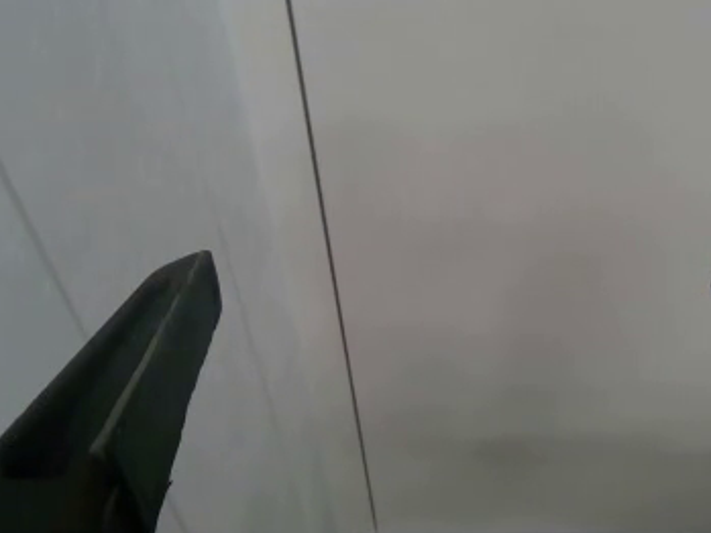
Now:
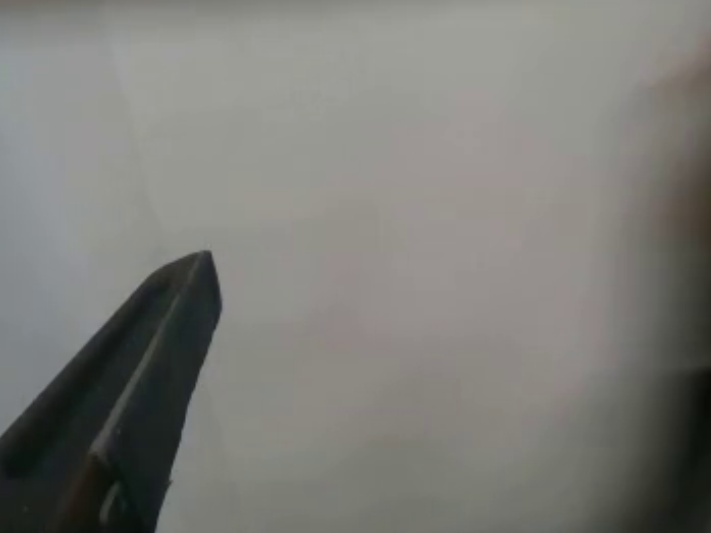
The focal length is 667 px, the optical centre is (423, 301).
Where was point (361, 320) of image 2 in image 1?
[538, 176]
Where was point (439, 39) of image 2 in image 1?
out of view
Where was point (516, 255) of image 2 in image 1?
out of view
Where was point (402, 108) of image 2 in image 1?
out of view
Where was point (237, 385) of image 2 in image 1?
[391, 230]
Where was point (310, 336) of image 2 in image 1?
[478, 186]
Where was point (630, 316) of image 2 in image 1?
out of view
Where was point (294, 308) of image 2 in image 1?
[466, 149]
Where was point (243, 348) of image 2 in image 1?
[403, 189]
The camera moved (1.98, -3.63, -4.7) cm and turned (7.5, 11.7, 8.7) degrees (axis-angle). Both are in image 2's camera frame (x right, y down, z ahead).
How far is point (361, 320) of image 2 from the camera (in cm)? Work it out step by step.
Same point in image 1: (538, 176)
Lens distortion: small
With the camera's turn undone = (538, 176) rotated by (-7.5, -11.7, -8.7) degrees = (387, 260)
Disparity in y = 260 - 320 = -60 px
Pixels from centre = 260 - 301 = -41 px
Depth = (focal length * move down - pixels from centre * move ahead) / disparity = (667 * (-3.63) - (-41) * (-4.7)) / (-60) = (-2421.21 - 192.7) / (-60) = -2613.91 / (-60) = 43.6 cm
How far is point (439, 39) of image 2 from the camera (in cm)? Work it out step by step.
Same point in image 1: out of view, so can't triangulate
Depth by eye: about 34.8 cm
